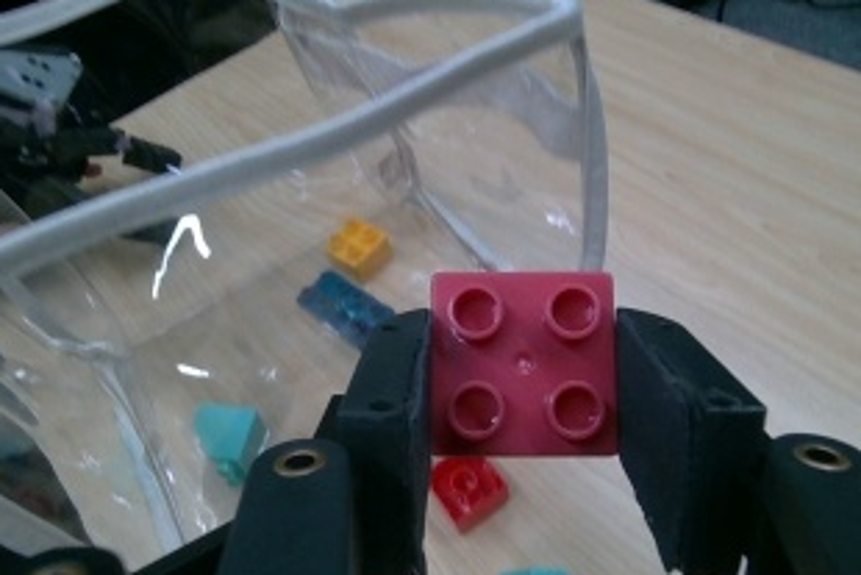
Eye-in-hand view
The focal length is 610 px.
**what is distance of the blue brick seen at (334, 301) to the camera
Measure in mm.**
382 mm

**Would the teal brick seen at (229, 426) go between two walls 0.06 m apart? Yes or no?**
yes

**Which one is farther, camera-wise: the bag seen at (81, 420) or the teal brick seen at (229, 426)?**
the bag

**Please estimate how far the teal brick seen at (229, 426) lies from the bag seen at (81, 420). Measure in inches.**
4.9 in

